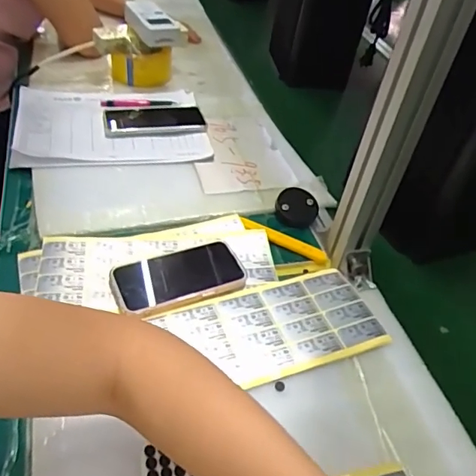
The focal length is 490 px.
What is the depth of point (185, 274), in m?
0.573
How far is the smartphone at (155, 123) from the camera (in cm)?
82.1
